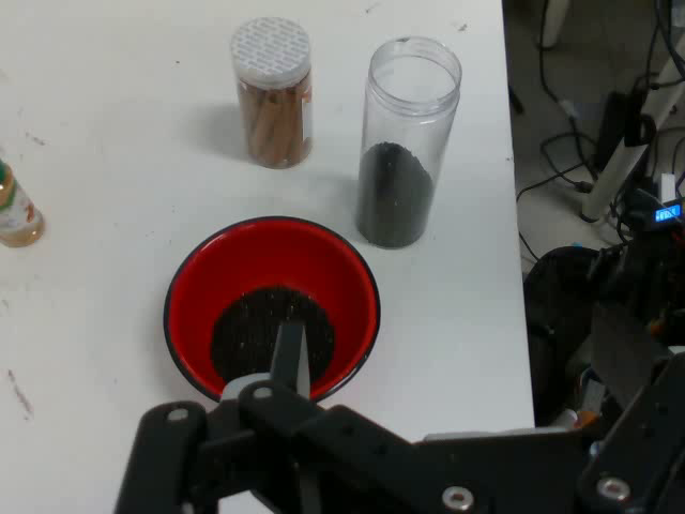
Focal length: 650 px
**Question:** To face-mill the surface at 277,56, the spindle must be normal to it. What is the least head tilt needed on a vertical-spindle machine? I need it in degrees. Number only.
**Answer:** 1

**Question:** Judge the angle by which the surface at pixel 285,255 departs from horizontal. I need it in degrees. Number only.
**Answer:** 66

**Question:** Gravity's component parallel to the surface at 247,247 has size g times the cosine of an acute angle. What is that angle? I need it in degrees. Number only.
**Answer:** 23

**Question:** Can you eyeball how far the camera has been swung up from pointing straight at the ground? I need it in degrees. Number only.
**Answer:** 30

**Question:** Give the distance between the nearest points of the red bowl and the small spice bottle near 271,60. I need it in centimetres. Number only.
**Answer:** 9

